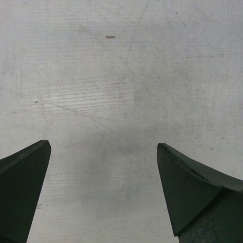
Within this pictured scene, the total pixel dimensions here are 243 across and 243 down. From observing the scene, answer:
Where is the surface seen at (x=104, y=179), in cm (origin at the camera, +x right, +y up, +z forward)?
(-2.2, -7.3, 25.0)

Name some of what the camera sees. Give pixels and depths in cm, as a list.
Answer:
- table (110,76): 25.1 cm

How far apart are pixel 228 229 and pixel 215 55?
250 mm

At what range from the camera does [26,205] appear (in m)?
0.11

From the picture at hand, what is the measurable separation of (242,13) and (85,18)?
0.673 feet

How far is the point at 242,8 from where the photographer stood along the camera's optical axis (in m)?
0.27

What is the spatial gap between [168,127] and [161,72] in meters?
0.07

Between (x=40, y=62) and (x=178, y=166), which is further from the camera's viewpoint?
(x=40, y=62)

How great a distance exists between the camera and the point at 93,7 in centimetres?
24.9

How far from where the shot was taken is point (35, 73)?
0.24 metres

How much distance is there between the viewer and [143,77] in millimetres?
255

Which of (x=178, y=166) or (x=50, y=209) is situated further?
(x=50, y=209)

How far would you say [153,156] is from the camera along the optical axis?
256mm

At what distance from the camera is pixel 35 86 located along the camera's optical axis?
0.24m

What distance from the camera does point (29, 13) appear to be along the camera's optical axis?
0.24m

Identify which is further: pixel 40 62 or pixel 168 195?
pixel 40 62

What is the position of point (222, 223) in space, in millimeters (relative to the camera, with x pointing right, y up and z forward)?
(32, -33, 65)

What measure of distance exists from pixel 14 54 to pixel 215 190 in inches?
10.20
